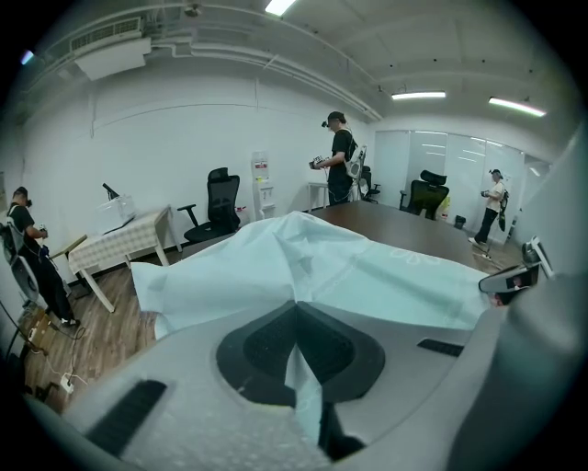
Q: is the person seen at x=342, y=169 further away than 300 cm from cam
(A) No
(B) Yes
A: A
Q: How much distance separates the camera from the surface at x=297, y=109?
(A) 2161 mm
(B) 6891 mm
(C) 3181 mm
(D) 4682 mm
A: A
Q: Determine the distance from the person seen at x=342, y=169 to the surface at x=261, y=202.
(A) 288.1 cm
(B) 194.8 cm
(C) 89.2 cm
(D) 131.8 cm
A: D
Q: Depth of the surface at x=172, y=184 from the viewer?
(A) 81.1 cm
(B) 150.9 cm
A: B
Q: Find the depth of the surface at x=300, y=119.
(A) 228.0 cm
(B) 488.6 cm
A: A
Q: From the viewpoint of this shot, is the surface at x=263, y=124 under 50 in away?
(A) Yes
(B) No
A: B
